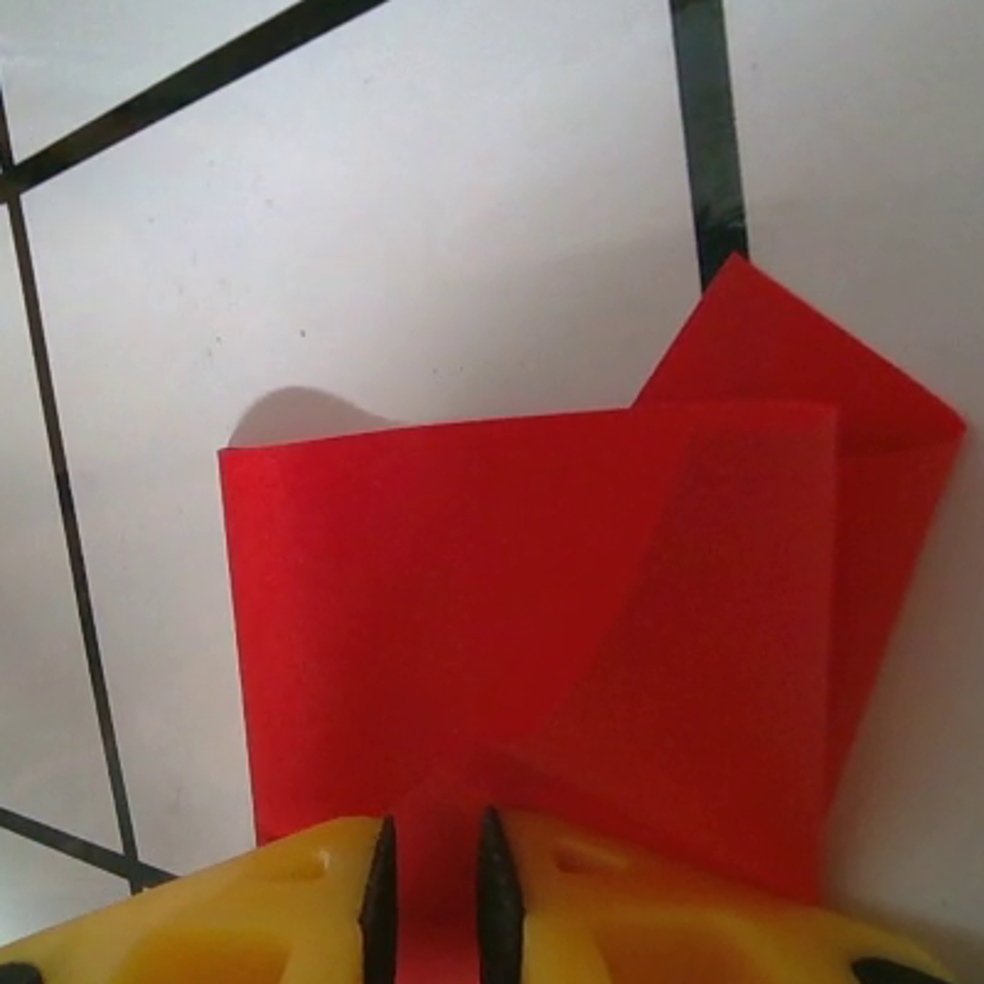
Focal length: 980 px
gripper tip distance to the red paper sheet located at (x=611, y=623):
3.2 centimetres
